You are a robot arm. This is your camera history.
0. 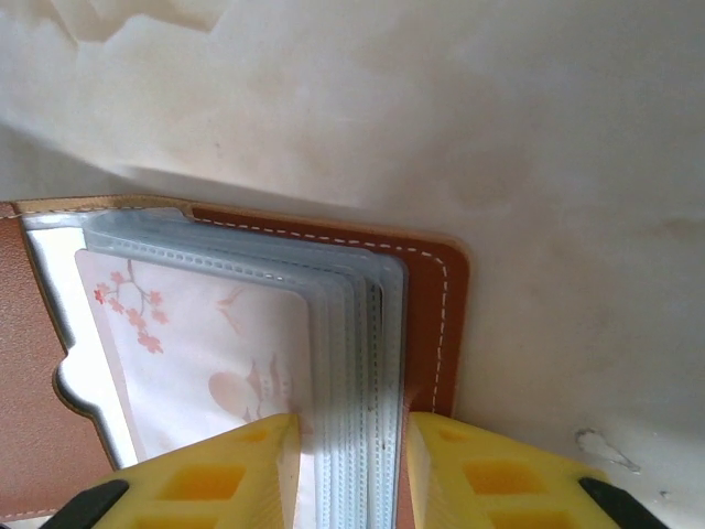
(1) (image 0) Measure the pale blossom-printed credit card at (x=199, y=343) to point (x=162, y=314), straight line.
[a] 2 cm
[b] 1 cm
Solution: b
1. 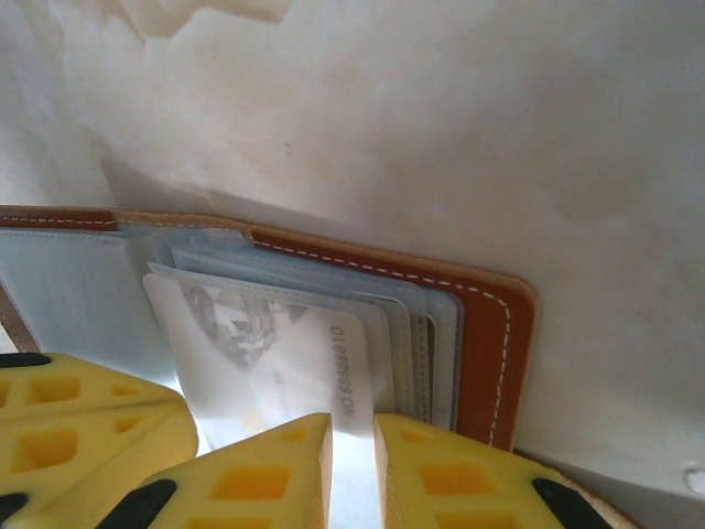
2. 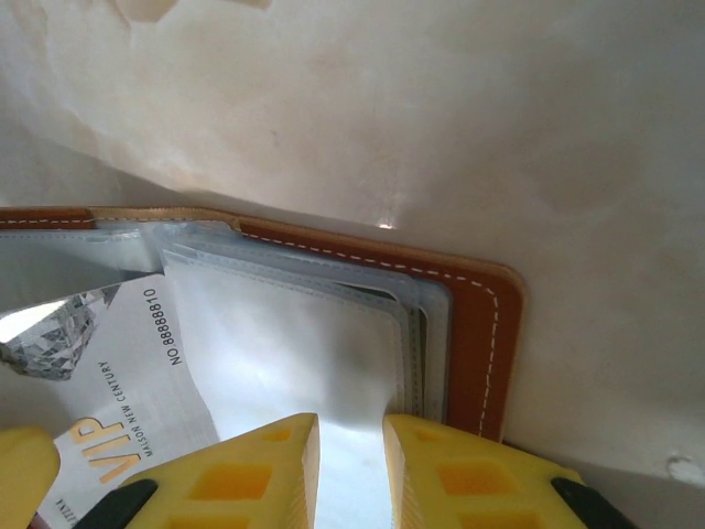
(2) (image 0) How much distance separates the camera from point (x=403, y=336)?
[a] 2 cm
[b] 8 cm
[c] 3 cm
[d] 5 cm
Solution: b
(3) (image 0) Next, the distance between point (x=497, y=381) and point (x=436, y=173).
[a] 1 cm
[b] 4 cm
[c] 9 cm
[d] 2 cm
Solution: b
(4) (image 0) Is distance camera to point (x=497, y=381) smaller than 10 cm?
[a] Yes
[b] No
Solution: a
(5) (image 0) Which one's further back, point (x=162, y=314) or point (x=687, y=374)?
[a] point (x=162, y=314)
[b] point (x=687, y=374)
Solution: a
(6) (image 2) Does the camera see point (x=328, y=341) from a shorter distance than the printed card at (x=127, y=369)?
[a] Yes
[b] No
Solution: a
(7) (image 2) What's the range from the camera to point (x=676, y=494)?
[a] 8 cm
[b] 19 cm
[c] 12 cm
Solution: a
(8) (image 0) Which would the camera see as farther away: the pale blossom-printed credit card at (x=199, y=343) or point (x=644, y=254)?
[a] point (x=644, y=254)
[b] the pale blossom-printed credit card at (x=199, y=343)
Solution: b
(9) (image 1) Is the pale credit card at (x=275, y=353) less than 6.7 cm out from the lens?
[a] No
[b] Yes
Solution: a
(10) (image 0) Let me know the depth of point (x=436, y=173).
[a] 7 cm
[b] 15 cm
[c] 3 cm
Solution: a
